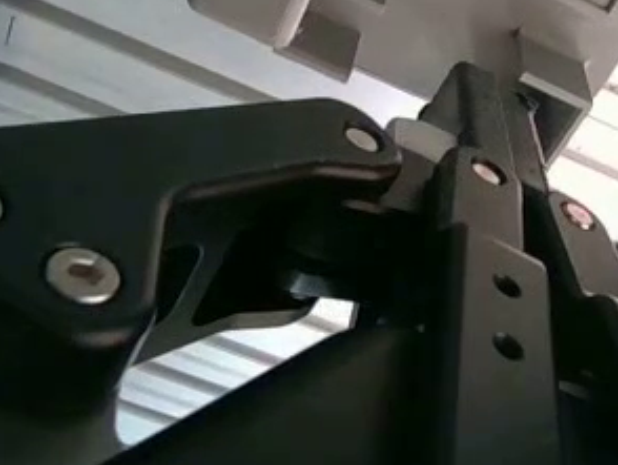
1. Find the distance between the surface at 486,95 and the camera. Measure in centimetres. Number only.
15.6
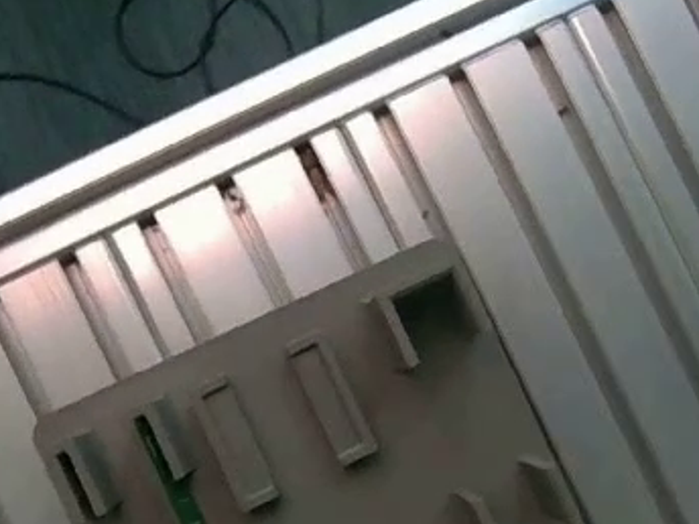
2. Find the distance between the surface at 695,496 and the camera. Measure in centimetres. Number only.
36.5
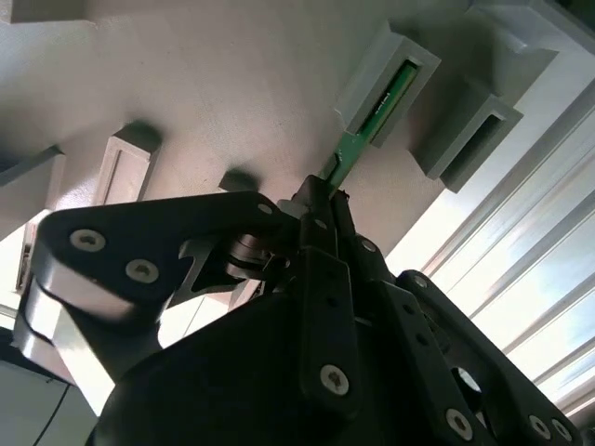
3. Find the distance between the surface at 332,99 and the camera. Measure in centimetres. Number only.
14.8
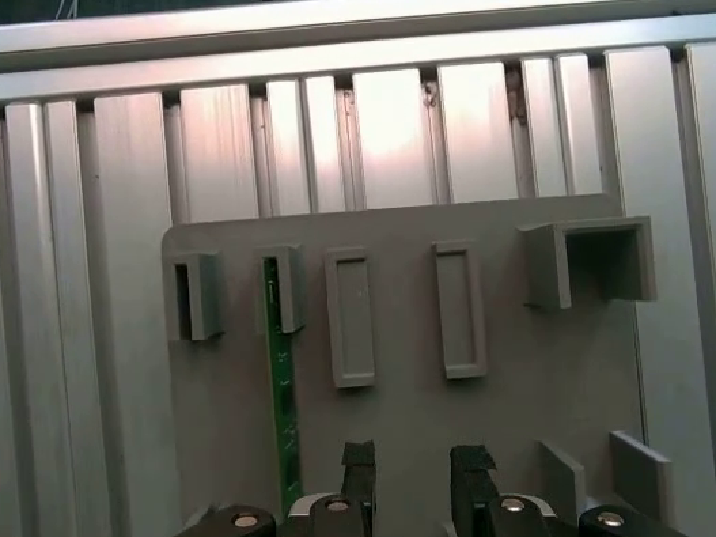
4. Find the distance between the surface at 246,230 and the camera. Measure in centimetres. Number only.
24.0
